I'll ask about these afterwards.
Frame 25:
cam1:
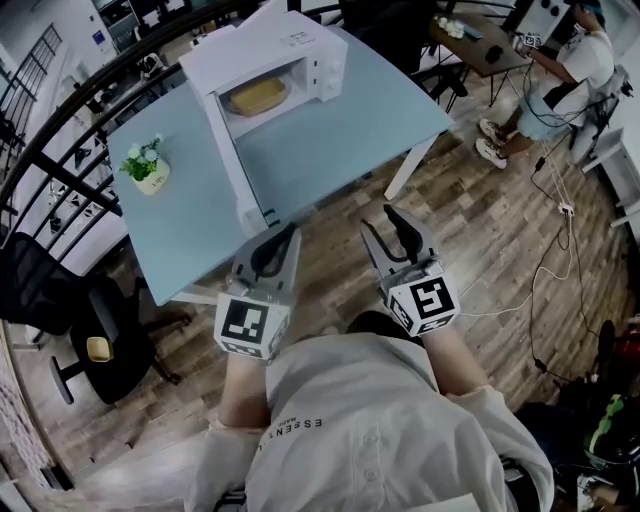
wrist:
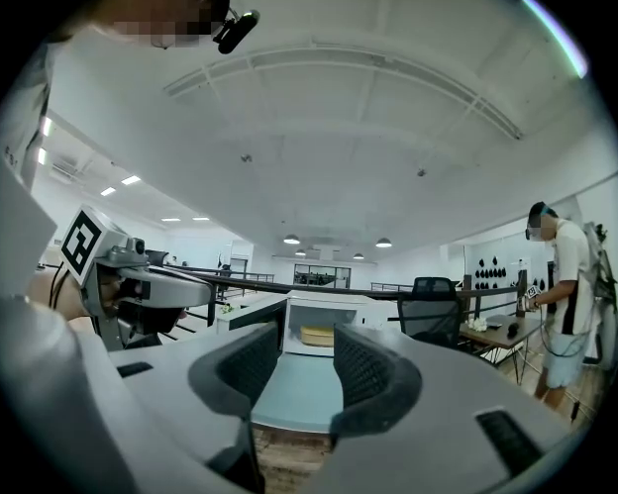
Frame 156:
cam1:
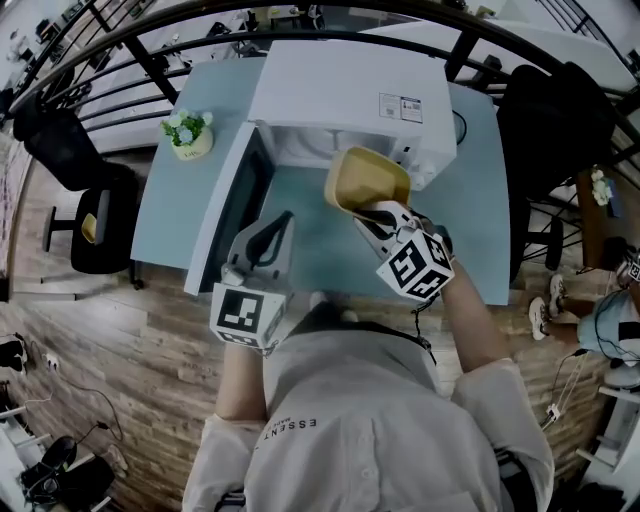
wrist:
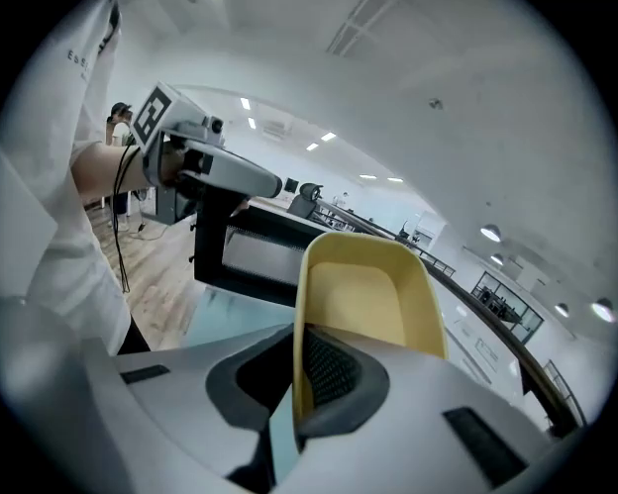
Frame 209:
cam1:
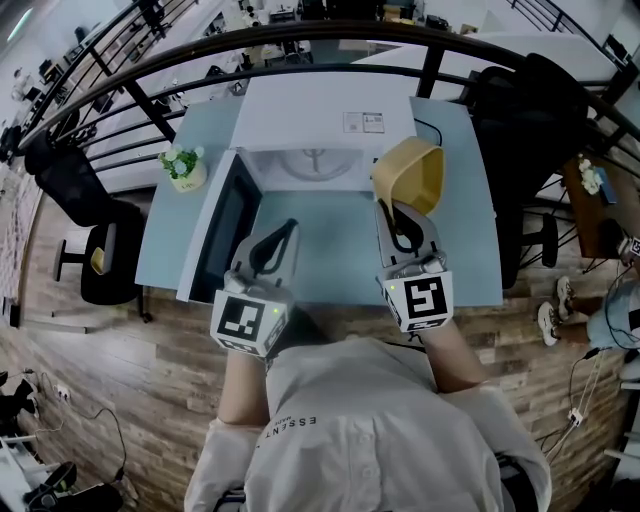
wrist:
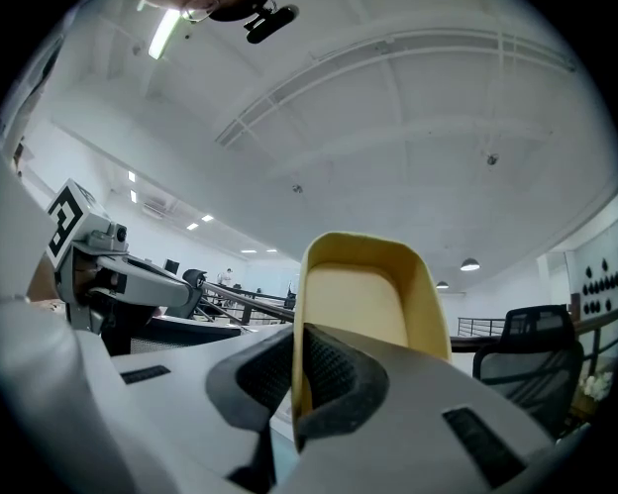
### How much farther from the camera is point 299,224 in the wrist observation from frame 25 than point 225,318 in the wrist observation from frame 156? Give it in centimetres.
543 cm

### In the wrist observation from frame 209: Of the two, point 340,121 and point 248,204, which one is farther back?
point 248,204

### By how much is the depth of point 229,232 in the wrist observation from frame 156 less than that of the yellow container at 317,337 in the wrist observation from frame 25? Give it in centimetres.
24 cm

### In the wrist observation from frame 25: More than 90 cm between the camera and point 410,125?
yes

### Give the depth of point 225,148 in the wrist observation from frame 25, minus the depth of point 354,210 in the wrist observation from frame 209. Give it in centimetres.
-128 cm

